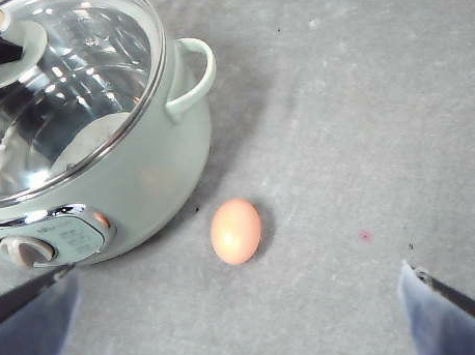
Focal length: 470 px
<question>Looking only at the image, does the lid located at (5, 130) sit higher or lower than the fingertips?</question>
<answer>The lid located at (5, 130) is higher in the image.</answer>
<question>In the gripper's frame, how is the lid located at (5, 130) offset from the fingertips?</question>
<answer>The fingertips will meet the lid located at (5, 130) after a gripper-frame move of 23.3 centimetres to the left, 4.1 centimetres down and 32.5 centimetres forward.</answer>
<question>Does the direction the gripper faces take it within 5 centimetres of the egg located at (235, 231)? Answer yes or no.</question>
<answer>No.</answer>
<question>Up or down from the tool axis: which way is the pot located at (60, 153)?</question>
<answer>In the tool frame, the vertical direction toward the pot located at (60, 153) is down.</answer>
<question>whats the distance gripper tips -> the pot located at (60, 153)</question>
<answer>Estimated at 41.3 centimetres.</answer>
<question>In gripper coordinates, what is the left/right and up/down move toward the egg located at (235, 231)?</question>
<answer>It's 1.1 centimetres to the left and 10.2 centimetres down.</answer>
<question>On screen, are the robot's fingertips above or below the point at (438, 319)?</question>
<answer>The robot's fingertips appear above the point at (438, 319) in the frame.</answer>
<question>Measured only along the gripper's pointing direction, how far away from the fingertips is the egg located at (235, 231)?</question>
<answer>About 23.0 centimetres.</answer>
